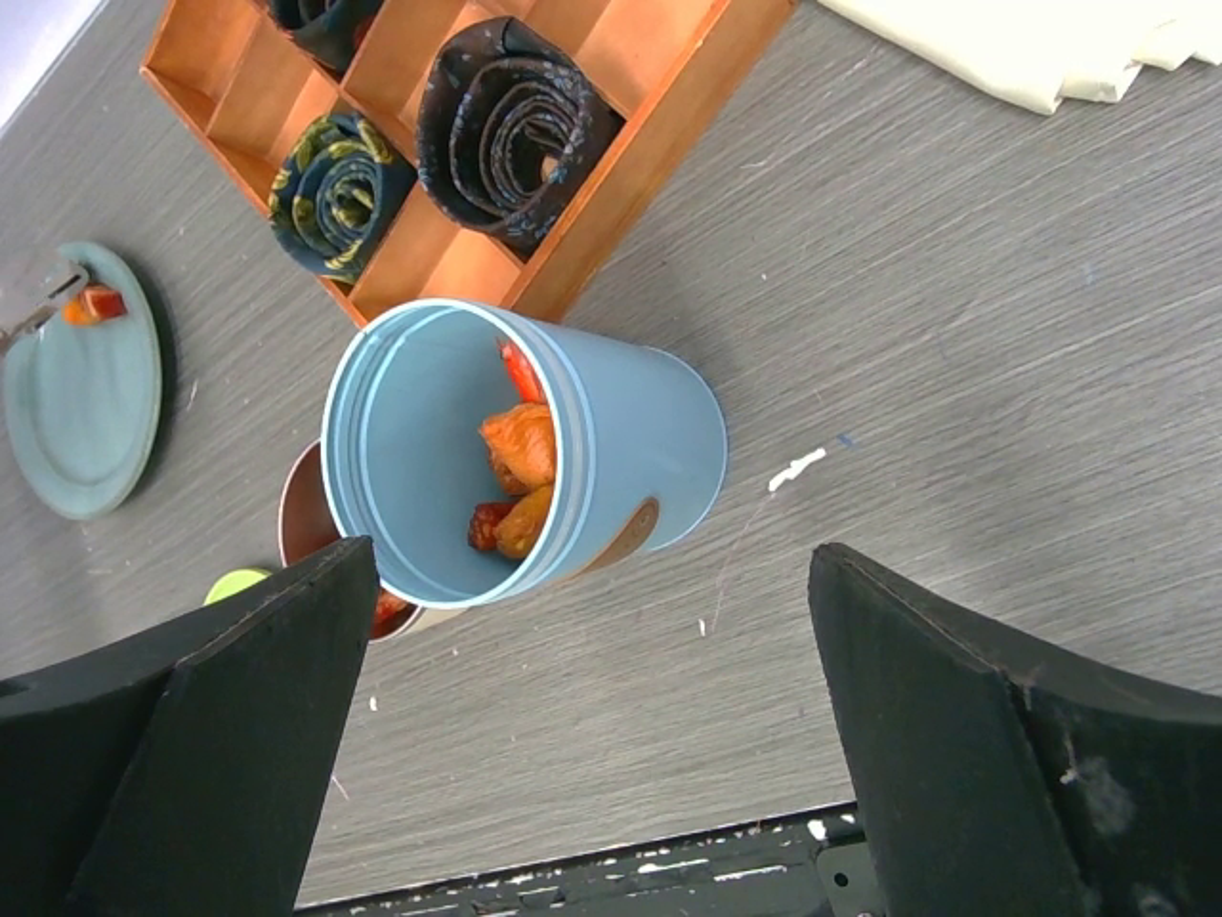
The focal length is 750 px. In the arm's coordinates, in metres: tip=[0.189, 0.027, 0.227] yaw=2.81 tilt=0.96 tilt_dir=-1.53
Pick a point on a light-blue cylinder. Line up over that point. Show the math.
Light-blue cylinder: pixel (417, 383)
Spot straight below the gripper: (822, 501)
Error right in the picture ≈ -0.130 m
Error up in the picture ≈ 0.050 m
Picture right, in the arm's axes = (cos(yaw), sin(yaw)) = (cos(2.81), sin(2.81)) = (-0.946, 0.326)
Picture up, in the arm's axes = (-sin(yaw), cos(yaw)) = (-0.326, -0.946)
Move = error right * picture right + error up * picture up = -0.130 * (-0.946, 0.326) + 0.050 * (-0.326, -0.946) = (0.107, -0.090) m
Target = tip + move = (0.189, 0.027) + (0.107, -0.090) = (0.296, -0.063) m
Length of the move = sqrt(0.107^2 + (-0.090)^2) = 0.140 m
Lined up before the move (within 0.02 m)? 0.140 >= 0.02, so no
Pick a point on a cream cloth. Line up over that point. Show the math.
Cream cloth: pixel (1033, 52)
Spot straight below the gripper: (822, 501)
Error right in the picture ≈ 0.085 m
Error up in the picture ≈ 0.174 m
Picture right, in the arm's axes = (cos(yaw), sin(yaw)) = (cos(2.81), sin(2.81)) = (-0.946, 0.326)
Picture up, in the arm's axes = (-sin(yaw), cos(yaw)) = (-0.326, -0.946)
Move = error right * picture right + error up * picture up = 0.085 * (-0.946, 0.326) + 0.174 * (-0.326, -0.946) = (-0.137, -0.137) m
Target = tip + move = (0.189, 0.027) + (-0.137, -0.137) = (0.052, -0.110) m
Length of the move = sqrt((-0.137)^2 + (-0.137)^2) = 0.194 m
Lined up before the move (within 0.02 m)? 0.194 >= 0.02, so no
